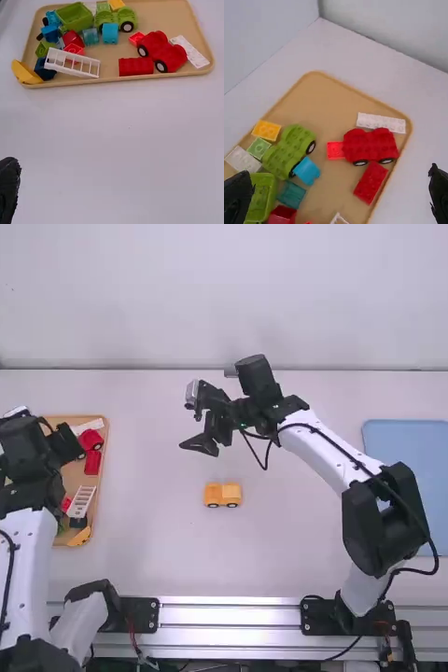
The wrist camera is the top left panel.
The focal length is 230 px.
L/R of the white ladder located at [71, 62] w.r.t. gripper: left
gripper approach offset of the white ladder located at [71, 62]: 34 cm
